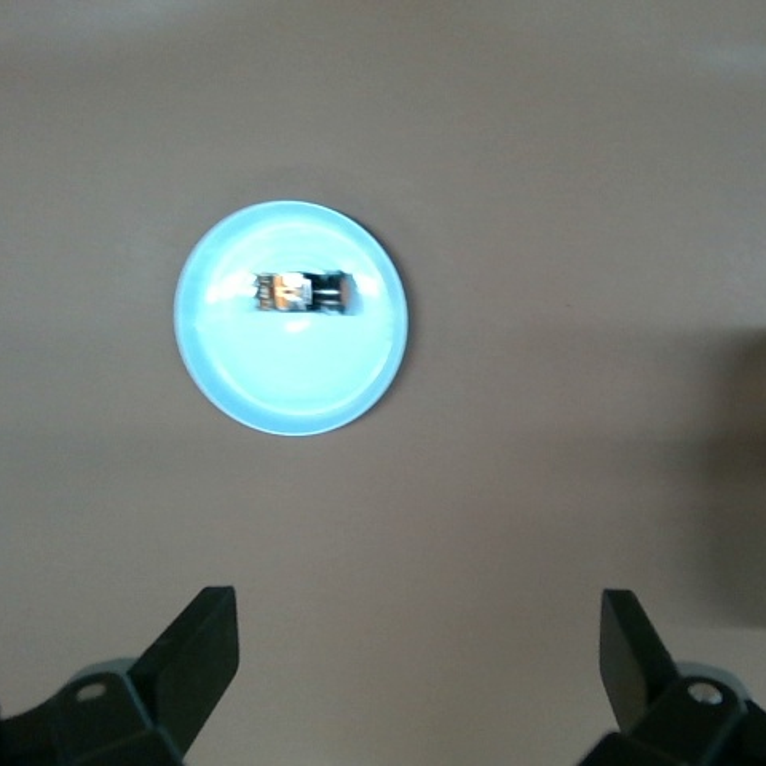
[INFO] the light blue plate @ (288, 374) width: 18.7 cm
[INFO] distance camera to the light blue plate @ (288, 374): 50.8 cm
